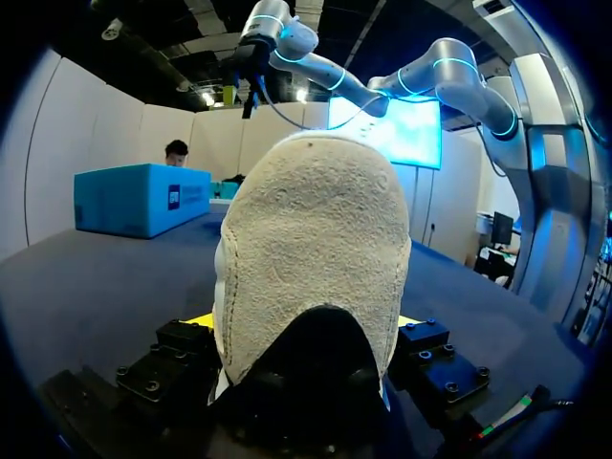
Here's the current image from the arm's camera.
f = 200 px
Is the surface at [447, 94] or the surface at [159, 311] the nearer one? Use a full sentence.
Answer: For the surface at [447, 94] versus the surface at [159, 311], closer to the camera is the surface at [159, 311].
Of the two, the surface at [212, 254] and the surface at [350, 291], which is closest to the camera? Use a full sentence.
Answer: Comparing the surface at [212, 254] with the surface at [350, 291], the nearer to the camera is the surface at [350, 291].
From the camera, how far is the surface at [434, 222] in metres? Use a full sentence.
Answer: The distance between the lens and the surface at [434, 222] is 2.163 meters.
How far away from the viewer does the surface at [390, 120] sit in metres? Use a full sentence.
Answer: The surface at [390, 120] is at a depth of 1.419 meters.
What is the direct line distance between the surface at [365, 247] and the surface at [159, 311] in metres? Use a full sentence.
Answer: The surface at [159, 311] lies at a distance from the surface at [365, 247] of about 0.172 meters.
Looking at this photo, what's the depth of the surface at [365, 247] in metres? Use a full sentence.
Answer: Looking through the camera, the surface at [365, 247] is about 0.062 meters away.
